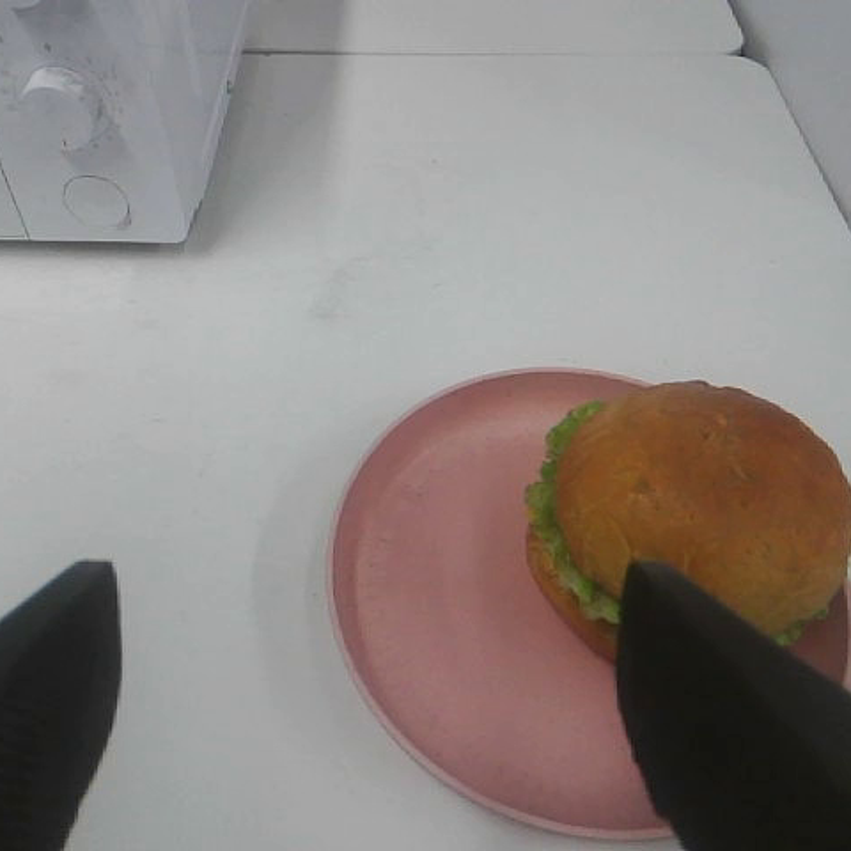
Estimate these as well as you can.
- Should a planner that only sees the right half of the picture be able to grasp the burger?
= yes
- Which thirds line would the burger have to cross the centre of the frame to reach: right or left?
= left
